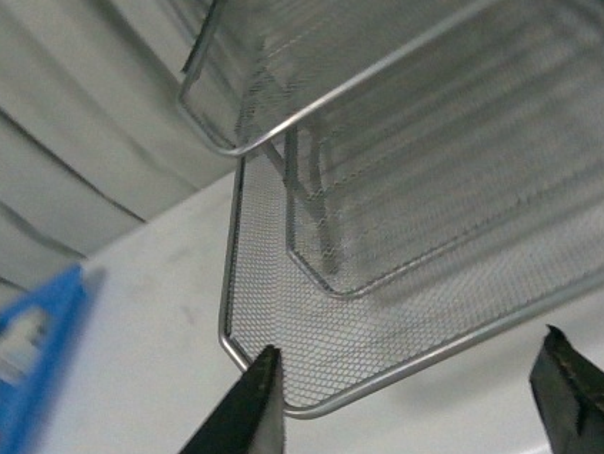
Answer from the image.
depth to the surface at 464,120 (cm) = 47.7
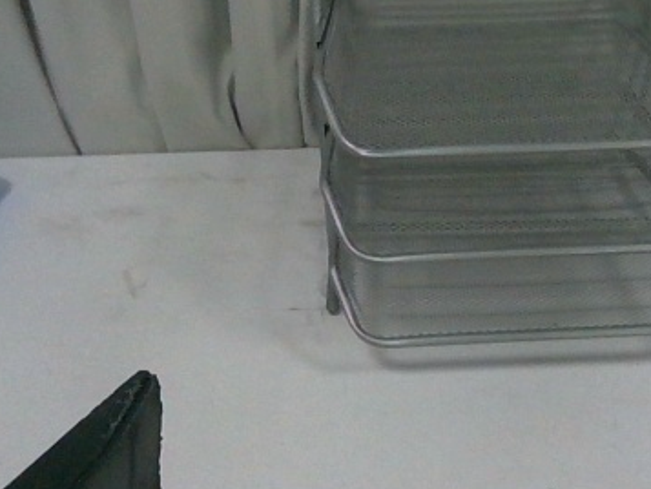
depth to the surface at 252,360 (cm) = 50.5
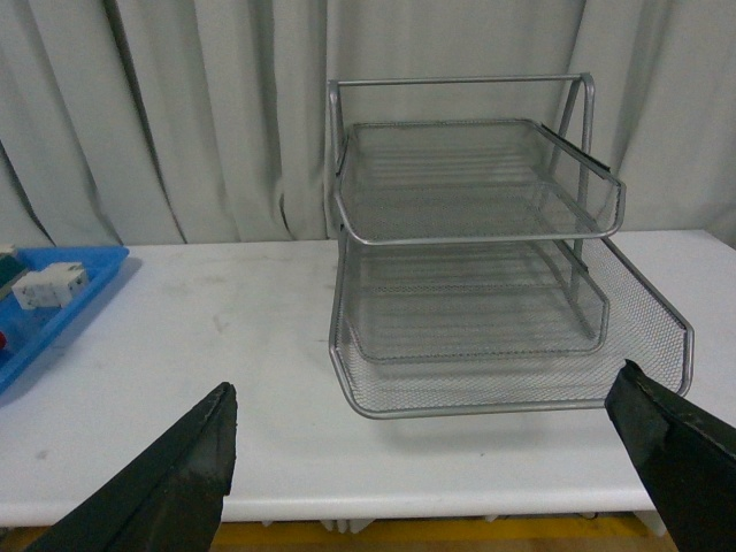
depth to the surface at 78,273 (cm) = 61.9
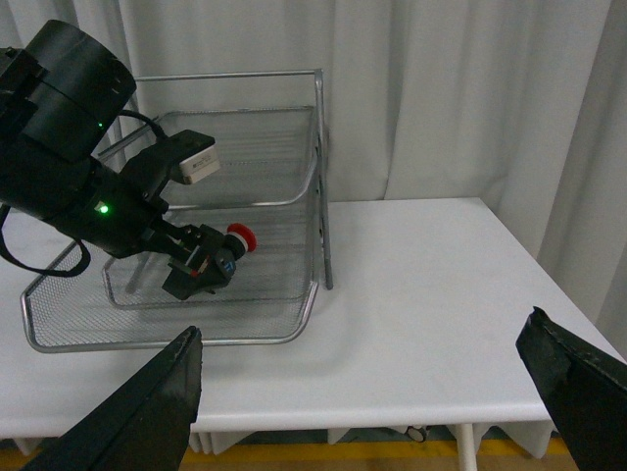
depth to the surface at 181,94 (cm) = 63.2
